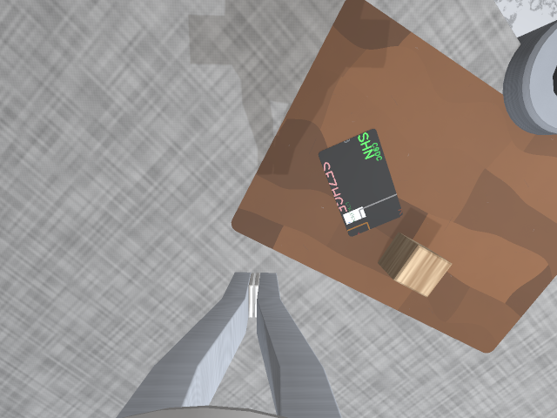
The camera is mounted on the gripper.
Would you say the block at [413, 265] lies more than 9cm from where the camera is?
Yes.
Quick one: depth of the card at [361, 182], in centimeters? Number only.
23.2
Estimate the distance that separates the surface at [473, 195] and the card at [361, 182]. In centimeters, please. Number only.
10.7
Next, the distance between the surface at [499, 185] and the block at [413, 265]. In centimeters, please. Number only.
11.7
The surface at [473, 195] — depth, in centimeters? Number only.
23.9
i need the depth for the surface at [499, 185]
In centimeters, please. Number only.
23.8
